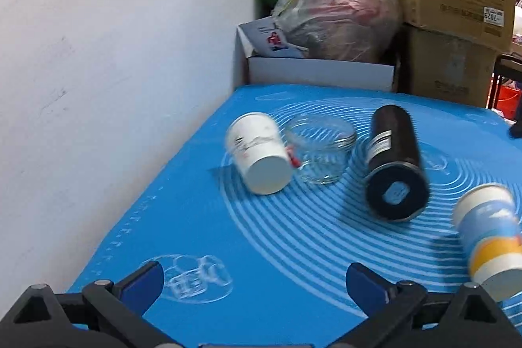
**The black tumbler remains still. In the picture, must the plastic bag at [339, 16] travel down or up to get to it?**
down

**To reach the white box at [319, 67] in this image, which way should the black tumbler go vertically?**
up

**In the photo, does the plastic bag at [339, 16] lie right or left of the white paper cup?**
right

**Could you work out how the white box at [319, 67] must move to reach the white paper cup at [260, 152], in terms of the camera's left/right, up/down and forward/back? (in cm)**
left: 15.0; down: 26.9; back: 36.7

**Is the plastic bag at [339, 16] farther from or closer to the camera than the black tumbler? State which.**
farther

